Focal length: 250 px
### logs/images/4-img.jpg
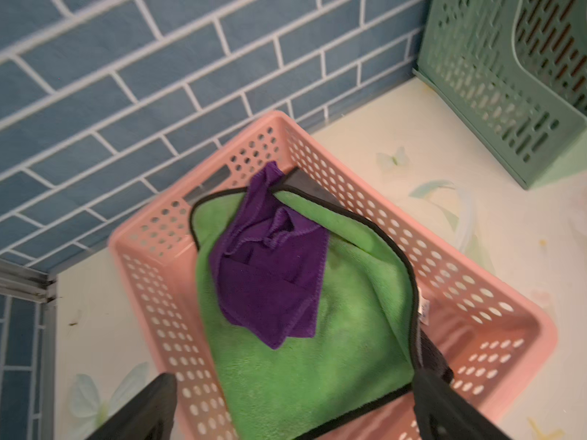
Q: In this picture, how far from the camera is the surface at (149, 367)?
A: 29.6 cm
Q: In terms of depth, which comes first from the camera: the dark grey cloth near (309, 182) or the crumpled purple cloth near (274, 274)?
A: the crumpled purple cloth
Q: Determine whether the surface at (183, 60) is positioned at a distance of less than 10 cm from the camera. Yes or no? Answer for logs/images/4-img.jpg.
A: no
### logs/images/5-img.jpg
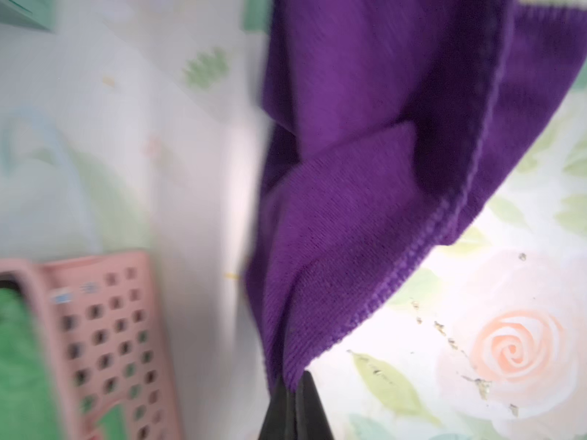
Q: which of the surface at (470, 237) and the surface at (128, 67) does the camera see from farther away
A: the surface at (128, 67)
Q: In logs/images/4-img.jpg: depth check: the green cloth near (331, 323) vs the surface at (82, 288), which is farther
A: the surface at (82, 288)
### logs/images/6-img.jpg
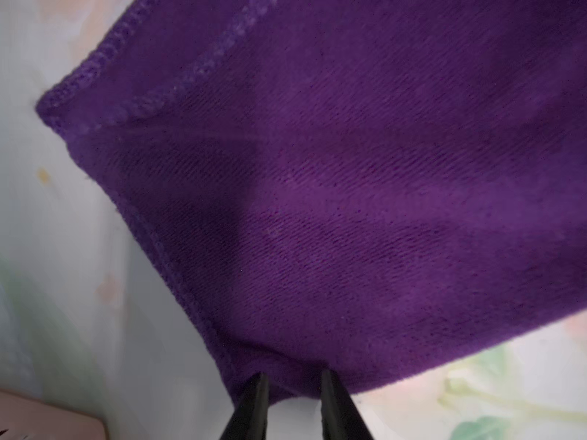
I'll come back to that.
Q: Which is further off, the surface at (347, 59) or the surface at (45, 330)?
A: the surface at (45, 330)
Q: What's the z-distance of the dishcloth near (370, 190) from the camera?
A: 7.8 cm
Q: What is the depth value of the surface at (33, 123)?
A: 11.3 cm
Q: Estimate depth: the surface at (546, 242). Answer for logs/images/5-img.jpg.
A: 13.8 cm
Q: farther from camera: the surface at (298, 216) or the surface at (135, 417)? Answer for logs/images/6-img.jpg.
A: the surface at (135, 417)
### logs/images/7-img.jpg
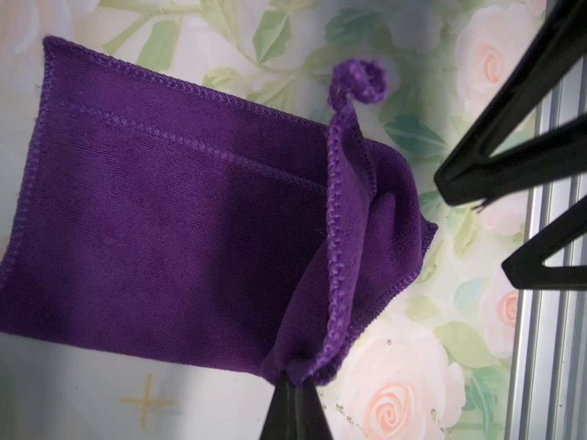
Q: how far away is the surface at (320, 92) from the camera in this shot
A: 17.2 cm
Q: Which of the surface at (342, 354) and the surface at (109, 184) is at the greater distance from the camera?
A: the surface at (109, 184)
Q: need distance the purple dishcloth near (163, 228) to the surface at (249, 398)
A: 11.9 cm
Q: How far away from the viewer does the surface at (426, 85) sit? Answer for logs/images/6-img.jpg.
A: 7.3 cm
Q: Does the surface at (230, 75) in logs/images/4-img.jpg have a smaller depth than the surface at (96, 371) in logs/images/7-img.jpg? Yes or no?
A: no
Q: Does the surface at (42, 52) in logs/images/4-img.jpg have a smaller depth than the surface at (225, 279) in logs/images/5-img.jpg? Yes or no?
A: no
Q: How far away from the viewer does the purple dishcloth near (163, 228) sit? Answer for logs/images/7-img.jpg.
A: 14.8 cm
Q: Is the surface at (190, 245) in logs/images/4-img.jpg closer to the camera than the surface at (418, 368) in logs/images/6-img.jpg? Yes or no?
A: no
